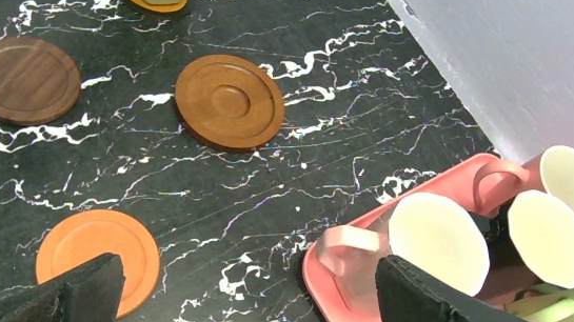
### Does dragging the orange coaster located at (97, 232) leftward take it away from the middle of the image?
yes

### Turning the picture 90 degrees clockwise into portrait, which half would hold the cup, the top or bottom?
bottom

### In a sideways sweep starting at the far left edge of the camera view, does the gripper line up with the cup after or before its current spot?
after

### If I pad the canvas so the brown coaster located at (22, 76) ends up centred, which side needs the extra padding, right or left?
left

### To protect a centred gripper from the orange coaster located at (97, 232), on which side should a bumper pad go, right or left?
left

